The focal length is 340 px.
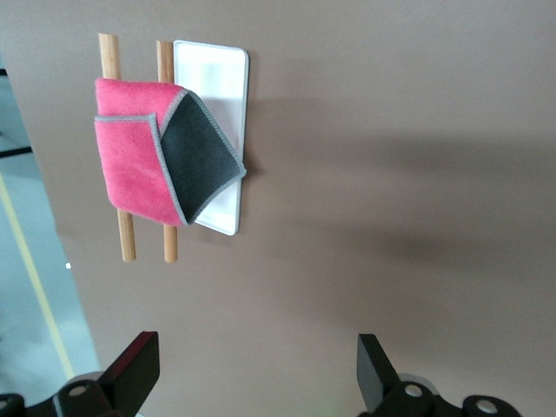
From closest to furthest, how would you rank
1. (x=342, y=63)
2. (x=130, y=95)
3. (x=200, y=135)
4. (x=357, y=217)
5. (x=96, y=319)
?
(x=130, y=95) → (x=342, y=63) → (x=200, y=135) → (x=357, y=217) → (x=96, y=319)

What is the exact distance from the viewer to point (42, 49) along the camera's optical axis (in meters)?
0.526

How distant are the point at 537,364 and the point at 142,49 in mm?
597

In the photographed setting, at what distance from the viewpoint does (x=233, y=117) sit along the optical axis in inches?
16.12

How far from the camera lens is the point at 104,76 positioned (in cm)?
30.7

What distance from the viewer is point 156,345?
15.0 cm

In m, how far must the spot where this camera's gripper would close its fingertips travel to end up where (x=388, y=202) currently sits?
0.249

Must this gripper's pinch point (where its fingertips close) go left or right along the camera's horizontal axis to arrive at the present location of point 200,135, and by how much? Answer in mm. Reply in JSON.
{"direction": "left", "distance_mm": 76}

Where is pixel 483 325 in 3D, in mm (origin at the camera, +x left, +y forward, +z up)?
(-222, 366, -124)

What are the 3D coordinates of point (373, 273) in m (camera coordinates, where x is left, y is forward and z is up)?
(-0.112, 0.404, -0.073)

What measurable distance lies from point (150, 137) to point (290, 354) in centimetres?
37.8

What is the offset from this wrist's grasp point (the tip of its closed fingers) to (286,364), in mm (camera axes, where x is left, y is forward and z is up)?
(-19, 367, -179)

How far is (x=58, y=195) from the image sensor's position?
0.654 meters

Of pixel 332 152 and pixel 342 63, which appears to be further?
pixel 332 152

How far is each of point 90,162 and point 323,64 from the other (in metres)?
0.441

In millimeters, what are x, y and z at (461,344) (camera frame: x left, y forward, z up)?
(-209, 385, -153)

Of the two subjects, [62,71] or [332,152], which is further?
[62,71]

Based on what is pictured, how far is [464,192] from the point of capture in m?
0.328

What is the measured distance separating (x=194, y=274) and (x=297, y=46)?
379mm

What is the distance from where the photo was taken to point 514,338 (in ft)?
1.168

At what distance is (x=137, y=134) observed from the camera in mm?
317

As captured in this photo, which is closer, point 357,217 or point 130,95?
point 130,95

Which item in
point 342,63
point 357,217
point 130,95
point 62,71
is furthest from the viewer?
point 62,71

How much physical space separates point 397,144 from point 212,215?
0.876ft

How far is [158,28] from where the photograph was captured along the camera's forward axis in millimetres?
419

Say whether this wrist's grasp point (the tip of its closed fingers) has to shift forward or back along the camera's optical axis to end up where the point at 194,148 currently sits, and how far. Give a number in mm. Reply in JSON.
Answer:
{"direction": "forward", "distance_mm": 196}

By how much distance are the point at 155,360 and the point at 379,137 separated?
0.291 metres
